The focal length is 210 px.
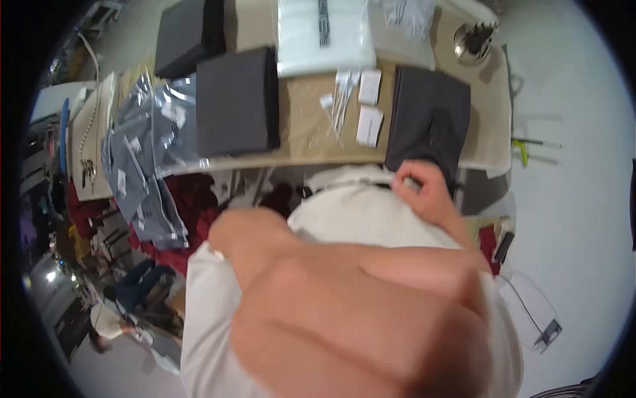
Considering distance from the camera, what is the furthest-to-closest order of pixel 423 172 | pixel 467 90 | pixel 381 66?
pixel 381 66 > pixel 467 90 > pixel 423 172

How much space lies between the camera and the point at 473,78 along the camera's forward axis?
497 millimetres

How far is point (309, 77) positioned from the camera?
21.06 inches

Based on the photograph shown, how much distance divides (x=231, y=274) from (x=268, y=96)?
0.54m

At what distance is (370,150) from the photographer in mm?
612

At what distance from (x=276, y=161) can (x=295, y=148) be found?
0.08 m

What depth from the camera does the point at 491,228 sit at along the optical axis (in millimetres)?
795

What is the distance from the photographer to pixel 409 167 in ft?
0.97

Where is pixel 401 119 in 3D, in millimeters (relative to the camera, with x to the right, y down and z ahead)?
(183, -231, 502)

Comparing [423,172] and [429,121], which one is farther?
[429,121]

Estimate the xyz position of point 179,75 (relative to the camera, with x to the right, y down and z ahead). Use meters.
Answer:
(-0.540, -0.450, 0.454)

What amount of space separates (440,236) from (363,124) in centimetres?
43.4

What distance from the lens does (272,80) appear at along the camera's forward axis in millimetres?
511

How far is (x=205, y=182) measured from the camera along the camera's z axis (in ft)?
2.80

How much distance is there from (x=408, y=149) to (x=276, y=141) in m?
0.39

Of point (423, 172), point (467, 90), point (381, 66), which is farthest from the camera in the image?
point (381, 66)

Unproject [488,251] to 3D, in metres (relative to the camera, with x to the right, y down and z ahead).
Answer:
(0.776, 0.238, 0.794)

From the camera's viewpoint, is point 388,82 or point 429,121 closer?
point 429,121

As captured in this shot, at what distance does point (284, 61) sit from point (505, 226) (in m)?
1.14

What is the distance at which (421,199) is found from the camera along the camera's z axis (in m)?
0.29

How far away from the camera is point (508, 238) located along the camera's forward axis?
0.75 m

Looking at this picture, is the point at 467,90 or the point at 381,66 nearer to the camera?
the point at 467,90

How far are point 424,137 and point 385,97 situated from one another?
179mm
